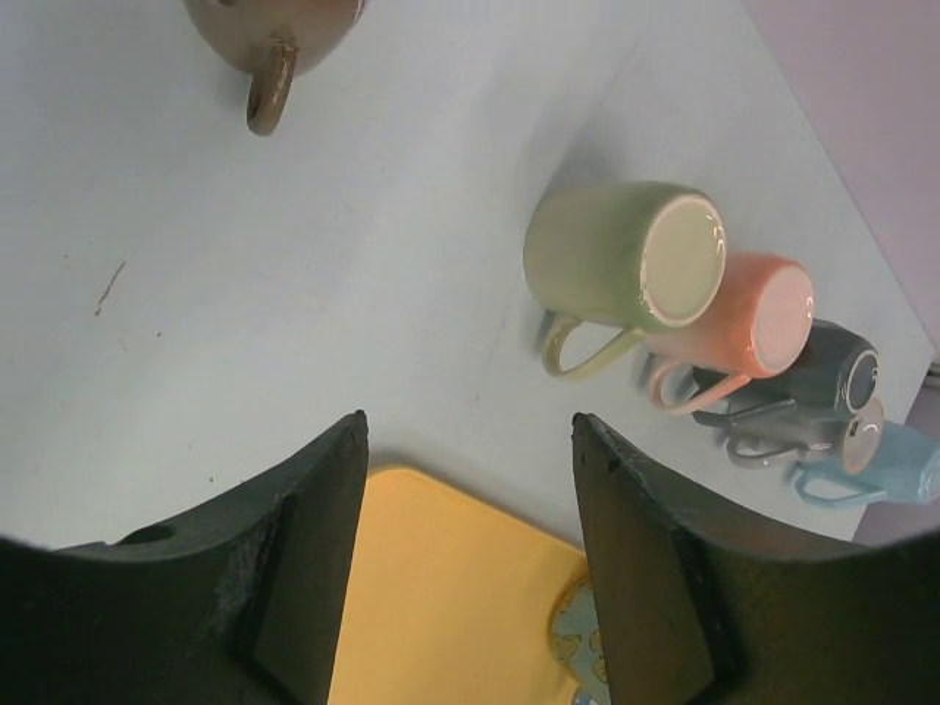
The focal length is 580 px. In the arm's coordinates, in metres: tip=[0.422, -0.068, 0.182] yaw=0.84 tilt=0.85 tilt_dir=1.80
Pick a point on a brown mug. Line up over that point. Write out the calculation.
Brown mug: pixel (272, 40)
Spot straight below the gripper: (289, 335)
Offset right in the picture: about -0.009 m
Offset up in the picture: about 0.122 m
Picture right, in the arm's axes = (cos(yaw), sin(yaw)) = (cos(0.84), sin(0.84)) = (0.667, 0.745)
Picture up, in the arm's axes = (-sin(yaw), cos(yaw)) = (-0.745, 0.667)
Move = offset right * picture right + offset up * picture up = -0.009 * (0.667, 0.745) + 0.122 * (-0.745, 0.667) = (-0.097, 0.075) m
Goal = tip + move = (0.422, -0.068) + (-0.097, 0.075) = (0.325, 0.007) m
Length of the move = sqrt((-0.097)^2 + 0.075^2) = 0.123 m
Lined up before moving (within 0.02 m)? 0.123 >= 0.02, so no
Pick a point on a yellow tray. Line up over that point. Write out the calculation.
Yellow tray: pixel (456, 591)
Spot straight below the gripper: (289, 335)
Offset right in the picture: about 0.098 m
Offset up in the picture: about -0.185 m
Picture right, in the arm's axes = (cos(yaw), sin(yaw)) = (cos(0.84), sin(0.84)) = (0.667, 0.745)
Picture up, in the arm's axes = (-sin(yaw), cos(yaw)) = (-0.745, 0.667)
Move = offset right * picture right + offset up * picture up = 0.098 * (0.667, 0.745) + (-0.185) * (-0.745, 0.667) = (0.203, -0.050) m
Goal = tip + move = (0.422, -0.068) + (0.203, -0.050) = (0.625, -0.118) m
Length of the move = sqrt(0.203^2 + (-0.050)^2) = 0.209 m
Lined up before moving (within 0.02 m)? 0.209 >= 0.02, so no
